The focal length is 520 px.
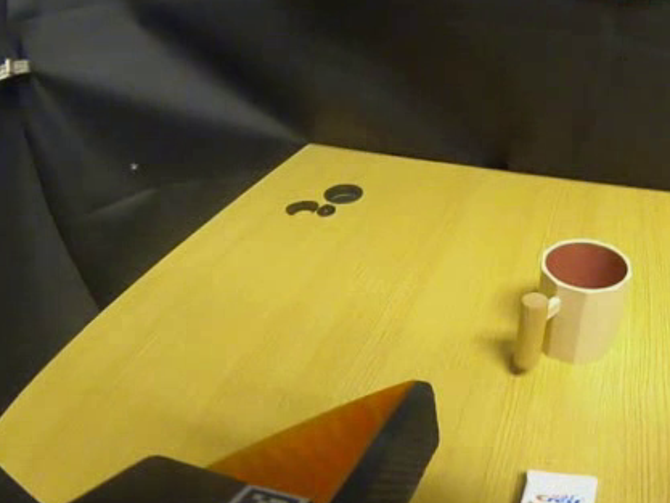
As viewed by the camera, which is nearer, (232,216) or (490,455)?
(490,455)

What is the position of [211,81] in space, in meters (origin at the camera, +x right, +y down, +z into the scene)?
(-0.217, -0.283, 0.773)

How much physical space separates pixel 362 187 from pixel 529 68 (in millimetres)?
293

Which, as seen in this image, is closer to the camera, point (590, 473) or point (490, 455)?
point (590, 473)

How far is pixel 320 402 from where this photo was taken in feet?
1.424

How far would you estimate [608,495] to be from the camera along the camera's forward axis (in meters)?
0.306

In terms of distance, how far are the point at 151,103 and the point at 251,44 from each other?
0.207 m

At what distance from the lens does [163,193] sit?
0.865 meters

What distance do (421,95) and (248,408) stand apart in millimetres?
489

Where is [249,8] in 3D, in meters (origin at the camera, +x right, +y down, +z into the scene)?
(-0.153, -0.368, 0.665)

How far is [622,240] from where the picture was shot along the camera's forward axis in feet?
1.768

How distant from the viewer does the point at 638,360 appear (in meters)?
0.398

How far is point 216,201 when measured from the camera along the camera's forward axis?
0.871m

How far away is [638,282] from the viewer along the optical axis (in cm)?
47.7

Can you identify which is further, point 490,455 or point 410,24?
point 410,24

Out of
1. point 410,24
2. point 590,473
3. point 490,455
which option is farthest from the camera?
point 410,24

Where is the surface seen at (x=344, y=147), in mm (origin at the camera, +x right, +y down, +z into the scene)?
(11, -180, 791)

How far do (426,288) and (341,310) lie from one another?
3.68 inches

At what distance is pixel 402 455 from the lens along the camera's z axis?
12.9cm

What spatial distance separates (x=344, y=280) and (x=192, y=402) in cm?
22.7

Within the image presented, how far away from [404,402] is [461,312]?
36.6 centimetres

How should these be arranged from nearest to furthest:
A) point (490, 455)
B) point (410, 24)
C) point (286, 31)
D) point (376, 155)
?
point (490, 455)
point (410, 24)
point (286, 31)
point (376, 155)

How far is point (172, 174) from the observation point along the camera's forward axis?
34.43 inches
